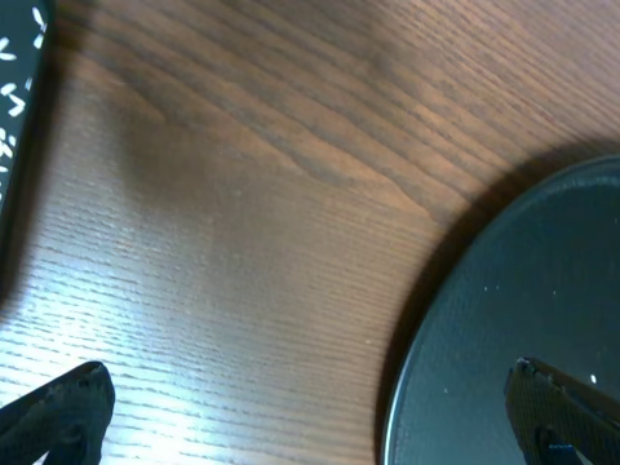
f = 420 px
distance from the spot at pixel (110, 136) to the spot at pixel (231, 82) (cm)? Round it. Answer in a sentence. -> The segment joining the spot at pixel (110, 136) and the spot at pixel (231, 82) has a length of 6 cm.
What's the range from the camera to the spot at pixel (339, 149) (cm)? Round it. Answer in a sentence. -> The spot at pixel (339, 149) has a depth from the camera of 23 cm.
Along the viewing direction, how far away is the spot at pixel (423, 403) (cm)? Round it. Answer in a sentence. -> The picture puts the spot at pixel (423, 403) at a depth of 27 cm.
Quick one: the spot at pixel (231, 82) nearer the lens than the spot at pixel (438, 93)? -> yes
